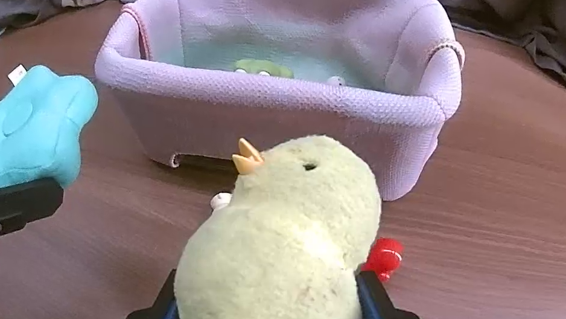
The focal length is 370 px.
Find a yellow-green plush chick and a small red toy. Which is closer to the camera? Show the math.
Yellow-green plush chick: at (265, 287), depth ≈ 8.1 cm
Small red toy: at (385, 252), depth ≈ 20.4 cm
Comparison: 8.1 < 20.4
Closer to the camera: yellow-green plush chick
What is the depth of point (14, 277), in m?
0.23
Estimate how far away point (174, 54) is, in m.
0.30
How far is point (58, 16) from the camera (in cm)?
53.1
